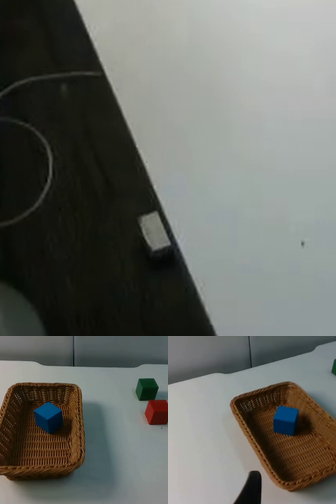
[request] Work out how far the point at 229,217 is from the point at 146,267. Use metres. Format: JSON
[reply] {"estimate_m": 0.82}
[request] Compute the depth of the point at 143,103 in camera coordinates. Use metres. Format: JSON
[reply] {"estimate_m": 0.49}
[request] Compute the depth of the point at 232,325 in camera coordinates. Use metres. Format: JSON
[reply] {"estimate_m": 0.42}
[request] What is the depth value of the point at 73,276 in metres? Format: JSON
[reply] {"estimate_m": 1.26}
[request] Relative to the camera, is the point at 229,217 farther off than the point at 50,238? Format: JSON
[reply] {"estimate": false}
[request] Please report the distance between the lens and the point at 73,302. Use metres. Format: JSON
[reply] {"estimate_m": 1.24}
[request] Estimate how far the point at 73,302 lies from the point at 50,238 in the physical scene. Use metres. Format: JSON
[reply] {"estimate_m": 0.10}
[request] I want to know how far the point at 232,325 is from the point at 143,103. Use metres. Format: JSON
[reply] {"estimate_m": 0.13}
